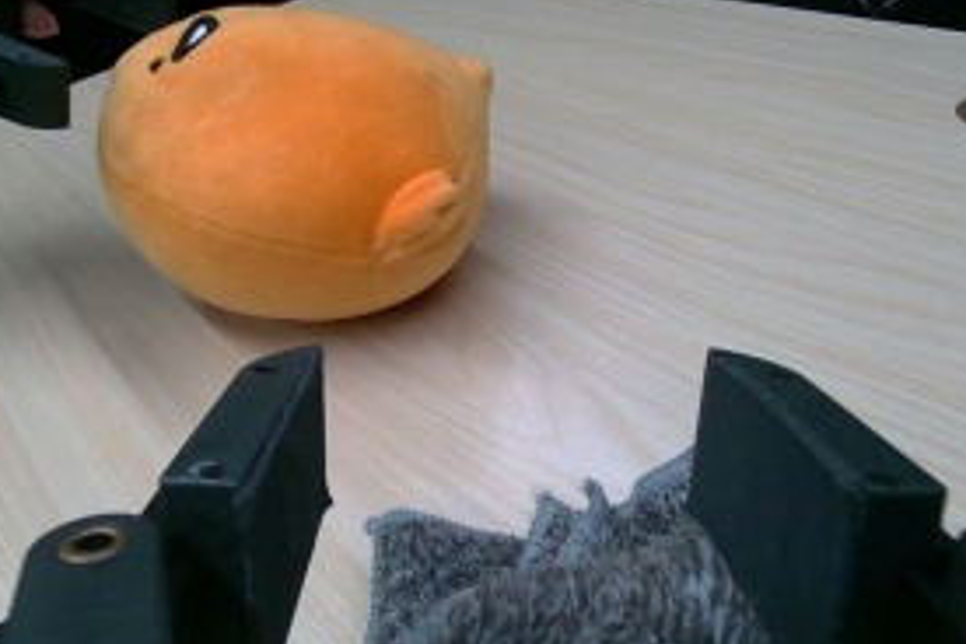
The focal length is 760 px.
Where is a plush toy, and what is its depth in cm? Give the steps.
Pixel: (295, 124)
Opposite edges: (101, 147), (485, 179)
Size in pixels = sqrt((485 - 101)**2 + (179 - 147)**2) = 385 px
Real size ~ 13.1 cm
Depth = focal length * real size / size in pixels = 760 * 13.1 / 385 = 25.9 cm
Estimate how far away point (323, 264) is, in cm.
24.5
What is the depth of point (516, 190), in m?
0.355
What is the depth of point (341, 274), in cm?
24.9
